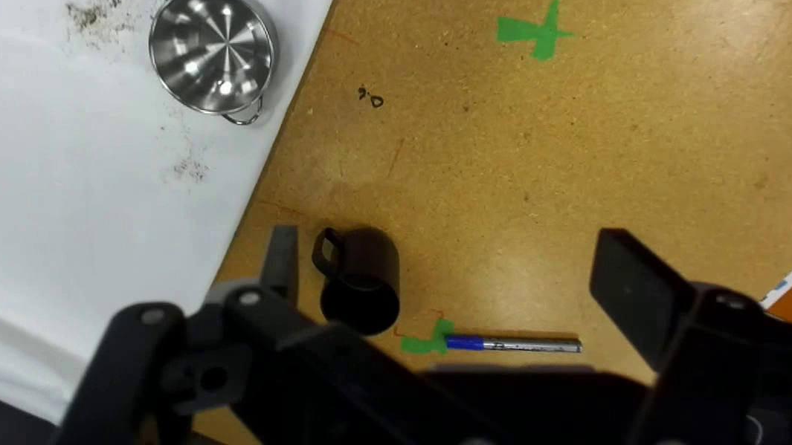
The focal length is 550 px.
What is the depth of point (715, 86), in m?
0.54
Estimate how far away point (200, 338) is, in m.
0.11
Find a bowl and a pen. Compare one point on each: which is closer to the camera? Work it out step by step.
Bowl: pixel (213, 51), depth ≈ 52.0 cm
Pen: pixel (526, 345), depth ≈ 67.8 cm
Depths: 52.0 < 67.8
Closer: bowl
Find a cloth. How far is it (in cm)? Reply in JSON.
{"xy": [21, 133], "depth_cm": 61.7}
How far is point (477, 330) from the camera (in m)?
0.69
